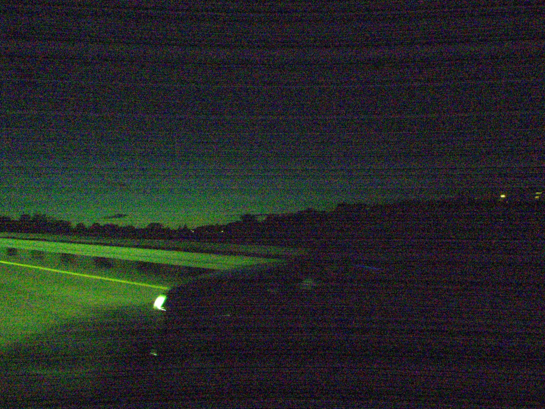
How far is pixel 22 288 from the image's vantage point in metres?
7.00

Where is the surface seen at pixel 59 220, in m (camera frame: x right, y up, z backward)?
(-44.79, -3.35, -71.68)

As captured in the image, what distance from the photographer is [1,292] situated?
6614 millimetres

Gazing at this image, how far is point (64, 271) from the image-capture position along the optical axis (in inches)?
354

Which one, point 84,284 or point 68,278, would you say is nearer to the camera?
point 84,284

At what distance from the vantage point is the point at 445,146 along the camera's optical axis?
17.3ft

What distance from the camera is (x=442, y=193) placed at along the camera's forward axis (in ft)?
17.4

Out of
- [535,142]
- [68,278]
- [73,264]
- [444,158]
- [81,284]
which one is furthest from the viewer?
[73,264]

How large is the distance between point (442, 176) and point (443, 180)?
2.4 inches

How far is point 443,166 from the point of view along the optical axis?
17.1 ft

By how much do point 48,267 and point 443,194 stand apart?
34.1 feet

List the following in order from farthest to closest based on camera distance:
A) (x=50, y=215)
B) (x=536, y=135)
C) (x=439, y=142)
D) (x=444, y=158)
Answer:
1. (x=50, y=215)
2. (x=444, y=158)
3. (x=439, y=142)
4. (x=536, y=135)

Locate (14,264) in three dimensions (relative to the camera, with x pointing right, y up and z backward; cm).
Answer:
(-777, -175, -1026)

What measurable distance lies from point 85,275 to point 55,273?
3.09 ft

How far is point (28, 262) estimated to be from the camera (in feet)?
35.2

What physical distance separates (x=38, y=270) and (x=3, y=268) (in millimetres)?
1194

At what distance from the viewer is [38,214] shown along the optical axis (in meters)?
68.6

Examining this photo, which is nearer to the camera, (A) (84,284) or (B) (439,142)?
(B) (439,142)

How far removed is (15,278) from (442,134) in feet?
31.4

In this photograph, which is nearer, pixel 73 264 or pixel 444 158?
pixel 444 158

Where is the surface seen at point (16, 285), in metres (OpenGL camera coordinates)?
(-5.46, -1.67, -7.24)

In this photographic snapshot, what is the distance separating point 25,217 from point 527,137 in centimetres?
8217

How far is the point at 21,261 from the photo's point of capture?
429 inches
